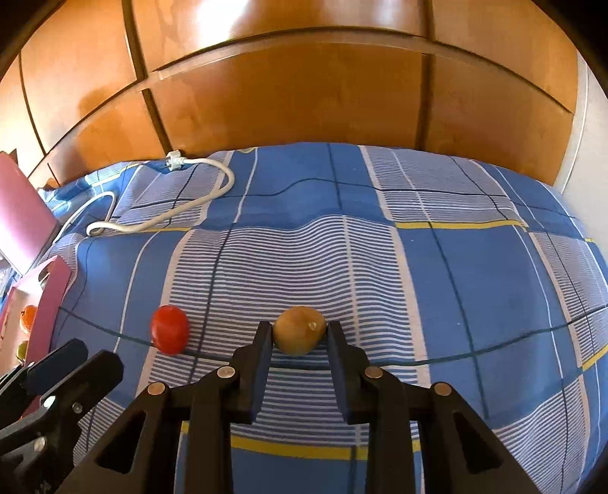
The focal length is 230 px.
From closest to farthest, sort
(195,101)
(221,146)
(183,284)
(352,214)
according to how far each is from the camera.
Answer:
(183,284) → (352,214) → (195,101) → (221,146)

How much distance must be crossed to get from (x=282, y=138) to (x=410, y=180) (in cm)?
18.0

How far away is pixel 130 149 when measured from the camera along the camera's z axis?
0.285 metres

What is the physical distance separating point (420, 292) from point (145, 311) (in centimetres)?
19.0

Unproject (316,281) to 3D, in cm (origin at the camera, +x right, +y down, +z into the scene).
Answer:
(1.1, 1.0, 14.3)

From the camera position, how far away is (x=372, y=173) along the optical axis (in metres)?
0.217

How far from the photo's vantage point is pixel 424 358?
0.107 meters

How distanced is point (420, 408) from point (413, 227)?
0.143 m

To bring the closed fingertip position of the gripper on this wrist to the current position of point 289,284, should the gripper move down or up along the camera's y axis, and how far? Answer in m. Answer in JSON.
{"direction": "up", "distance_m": 0.024}

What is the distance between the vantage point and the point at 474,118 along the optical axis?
21.4 cm

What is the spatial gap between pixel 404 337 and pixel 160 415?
0.121 meters

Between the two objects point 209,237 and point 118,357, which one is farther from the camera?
point 209,237

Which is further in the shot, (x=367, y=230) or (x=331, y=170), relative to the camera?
(x=331, y=170)

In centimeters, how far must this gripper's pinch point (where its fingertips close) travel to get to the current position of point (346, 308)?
2.9

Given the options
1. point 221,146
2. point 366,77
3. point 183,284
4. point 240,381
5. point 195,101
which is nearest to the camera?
point 240,381

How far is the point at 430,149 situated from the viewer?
10.66 inches

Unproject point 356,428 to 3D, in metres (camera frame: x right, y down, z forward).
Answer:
(0.027, 0.078, 0.089)

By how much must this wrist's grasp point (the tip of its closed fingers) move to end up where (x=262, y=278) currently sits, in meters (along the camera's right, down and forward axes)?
(-0.025, -0.028, 0.022)

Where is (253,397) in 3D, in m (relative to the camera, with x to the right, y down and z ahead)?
(-0.015, 0.044, 0.067)

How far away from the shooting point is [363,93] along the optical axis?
228 mm

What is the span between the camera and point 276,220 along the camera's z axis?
0.185 m

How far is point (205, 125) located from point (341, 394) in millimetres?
346

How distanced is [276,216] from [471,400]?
0.191 meters

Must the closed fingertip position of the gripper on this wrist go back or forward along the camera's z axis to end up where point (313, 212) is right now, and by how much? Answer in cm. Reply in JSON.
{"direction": "forward", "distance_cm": 5.0}

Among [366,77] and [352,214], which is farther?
[366,77]

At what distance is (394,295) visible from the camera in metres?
0.133

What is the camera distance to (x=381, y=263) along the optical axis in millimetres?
148
